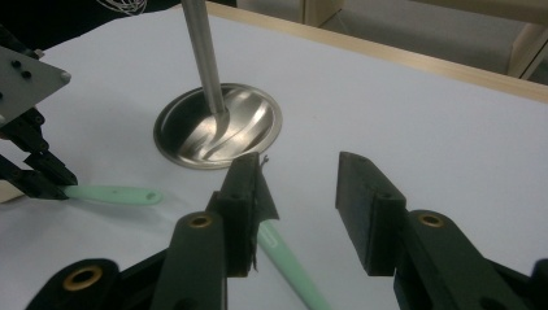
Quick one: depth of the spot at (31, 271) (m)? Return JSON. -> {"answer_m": 0.222}
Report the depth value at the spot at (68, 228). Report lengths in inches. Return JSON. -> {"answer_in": 9.7}
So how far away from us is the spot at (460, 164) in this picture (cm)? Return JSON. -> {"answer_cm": 28.6}
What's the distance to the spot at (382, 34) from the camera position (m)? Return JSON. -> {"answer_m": 1.851}
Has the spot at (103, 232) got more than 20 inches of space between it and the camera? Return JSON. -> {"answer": false}
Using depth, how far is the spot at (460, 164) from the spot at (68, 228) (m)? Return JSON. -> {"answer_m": 0.377}
